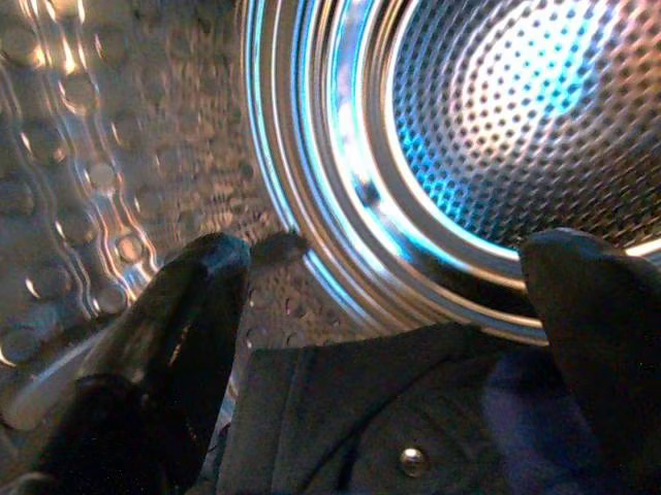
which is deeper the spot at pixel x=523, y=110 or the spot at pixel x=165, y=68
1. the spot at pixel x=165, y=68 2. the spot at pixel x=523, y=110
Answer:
2. the spot at pixel x=523, y=110
